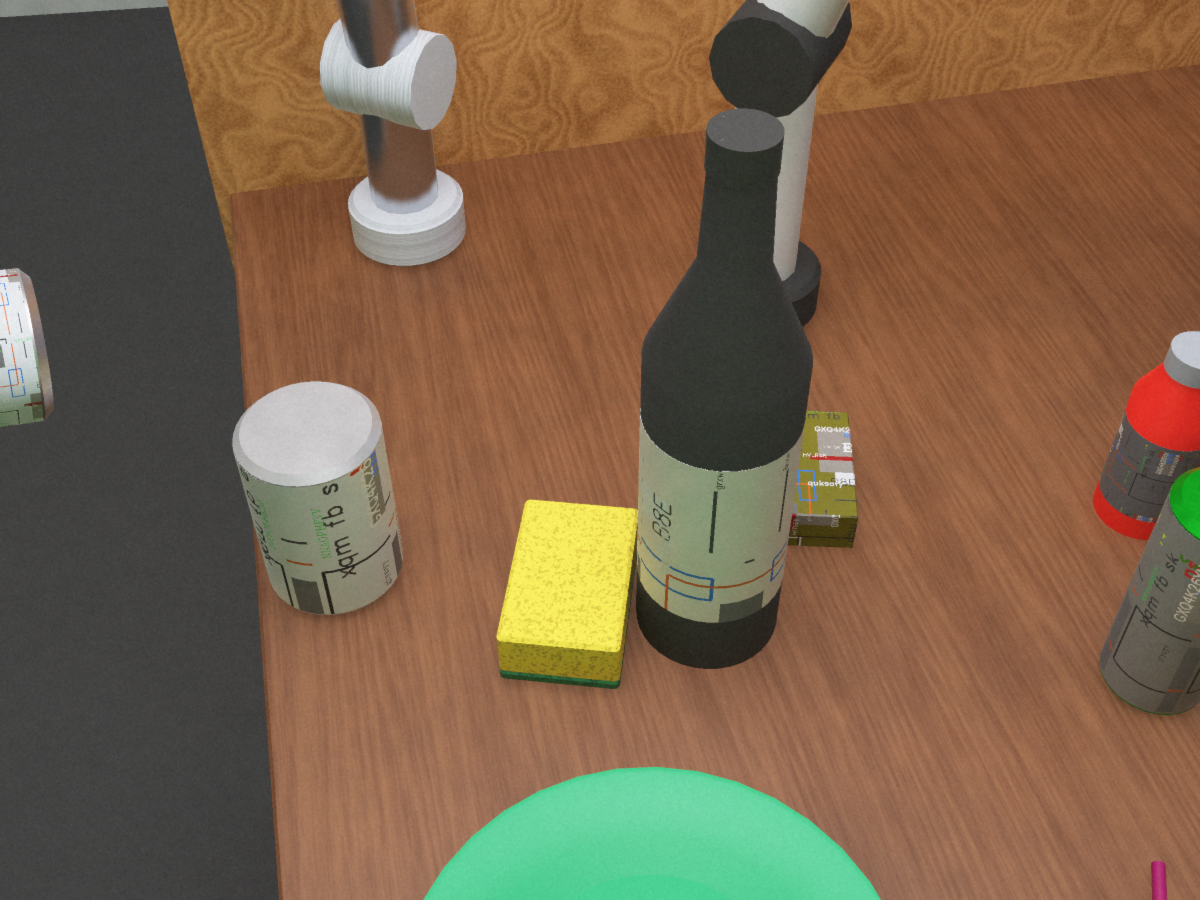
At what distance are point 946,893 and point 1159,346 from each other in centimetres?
42.7

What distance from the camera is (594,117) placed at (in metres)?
1.04

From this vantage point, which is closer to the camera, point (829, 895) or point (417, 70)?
point (829, 895)

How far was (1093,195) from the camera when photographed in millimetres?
1007

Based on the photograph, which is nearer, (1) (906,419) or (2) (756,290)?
(2) (756,290)

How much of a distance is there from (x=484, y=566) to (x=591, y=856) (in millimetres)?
190

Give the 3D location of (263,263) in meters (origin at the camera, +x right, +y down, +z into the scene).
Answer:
(-0.234, -0.130, 0.957)

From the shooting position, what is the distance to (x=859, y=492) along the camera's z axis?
31.64 inches

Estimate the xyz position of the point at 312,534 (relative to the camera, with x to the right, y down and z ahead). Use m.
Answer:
(-0.144, 0.042, 0.691)

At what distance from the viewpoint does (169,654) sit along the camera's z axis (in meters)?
1.68

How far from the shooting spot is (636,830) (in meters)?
0.64

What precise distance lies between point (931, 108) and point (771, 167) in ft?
2.03

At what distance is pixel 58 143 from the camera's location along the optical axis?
8.057ft

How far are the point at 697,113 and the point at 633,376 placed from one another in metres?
0.28

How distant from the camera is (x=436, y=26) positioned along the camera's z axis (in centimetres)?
95.8

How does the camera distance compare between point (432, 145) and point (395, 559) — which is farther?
point (432, 145)

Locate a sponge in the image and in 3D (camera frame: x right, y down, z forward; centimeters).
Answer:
[569,595], at (-1.6, 7.5, 70.7)

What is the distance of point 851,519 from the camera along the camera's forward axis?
75.6cm
